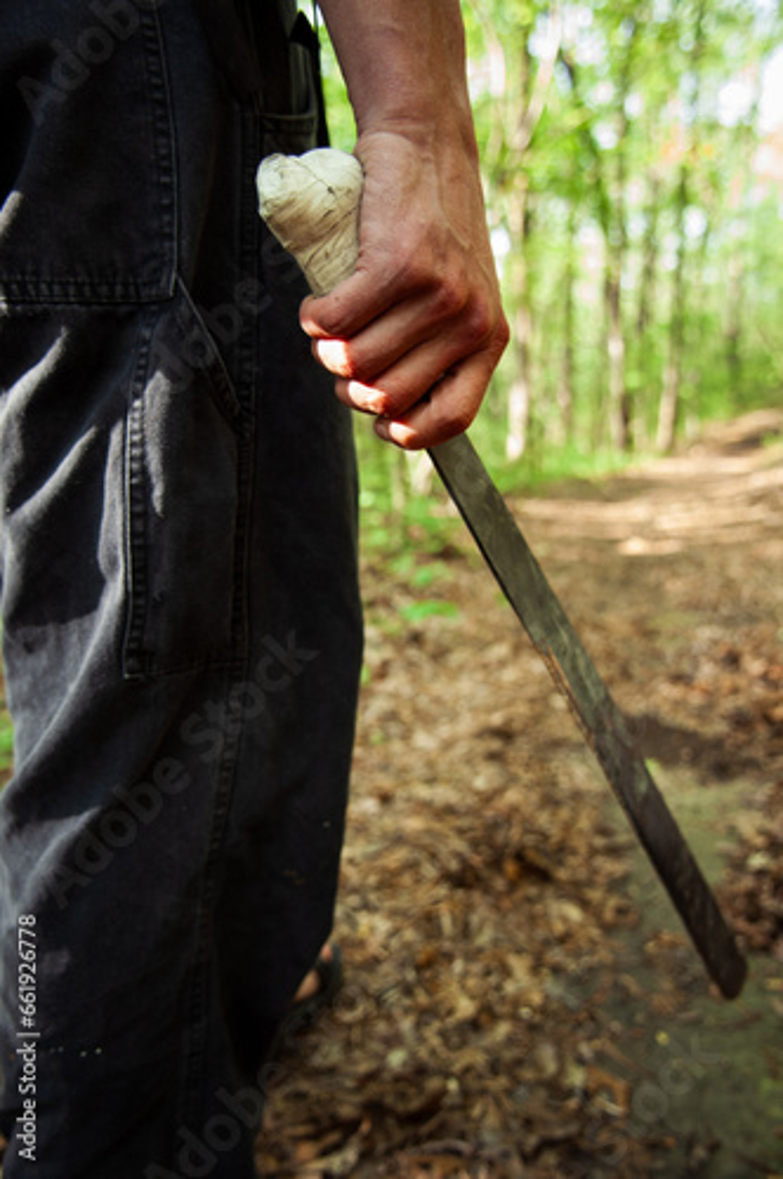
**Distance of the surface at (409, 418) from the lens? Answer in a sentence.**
The camera is 16.2 inches from the surface at (409, 418).

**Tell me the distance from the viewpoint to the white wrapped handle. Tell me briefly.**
Looks like 14.7 inches.

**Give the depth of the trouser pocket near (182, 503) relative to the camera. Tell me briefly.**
About 16.6 inches.

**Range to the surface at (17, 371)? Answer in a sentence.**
It's roughly 16.3 inches from the lens.

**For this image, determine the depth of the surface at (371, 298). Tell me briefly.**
15.1 inches or so.

